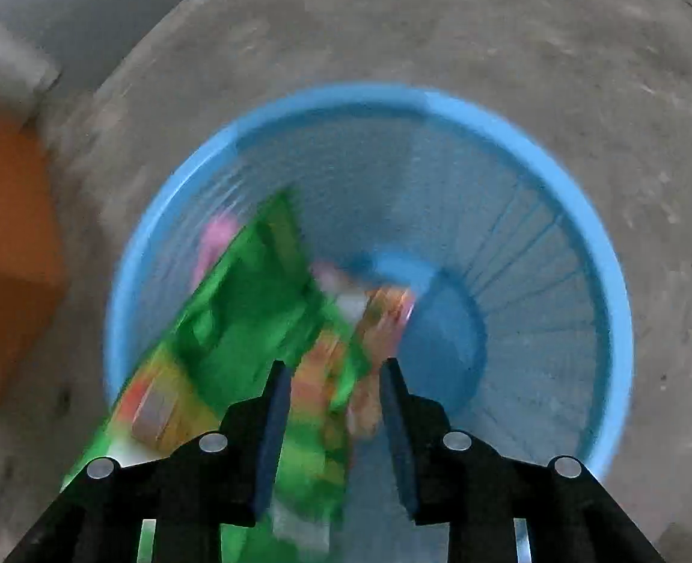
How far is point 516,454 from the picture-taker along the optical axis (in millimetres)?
157

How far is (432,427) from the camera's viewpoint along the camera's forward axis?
81mm

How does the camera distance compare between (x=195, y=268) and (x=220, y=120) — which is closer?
(x=195, y=268)

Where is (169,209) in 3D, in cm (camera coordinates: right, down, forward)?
(-8.7, -3.6, 16.5)

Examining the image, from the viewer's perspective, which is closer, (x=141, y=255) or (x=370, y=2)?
(x=141, y=255)

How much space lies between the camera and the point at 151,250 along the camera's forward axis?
0.169 metres

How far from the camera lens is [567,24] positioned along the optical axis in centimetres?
35.6

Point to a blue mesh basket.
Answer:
(607, 272)

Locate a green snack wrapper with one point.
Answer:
(252,296)

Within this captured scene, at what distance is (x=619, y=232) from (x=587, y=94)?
0.588 ft

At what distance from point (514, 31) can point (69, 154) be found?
817 millimetres

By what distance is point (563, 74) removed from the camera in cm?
34.7

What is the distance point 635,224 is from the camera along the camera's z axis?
0.299 m

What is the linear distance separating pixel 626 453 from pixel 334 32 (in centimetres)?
63.3

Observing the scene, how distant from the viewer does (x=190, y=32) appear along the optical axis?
0.532m

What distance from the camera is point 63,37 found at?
0.412m

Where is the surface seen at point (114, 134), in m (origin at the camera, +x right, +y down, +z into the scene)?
(-0.411, -0.263, 0.525)

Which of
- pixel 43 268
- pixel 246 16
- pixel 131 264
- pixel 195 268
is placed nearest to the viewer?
pixel 131 264

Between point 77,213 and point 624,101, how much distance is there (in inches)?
33.30
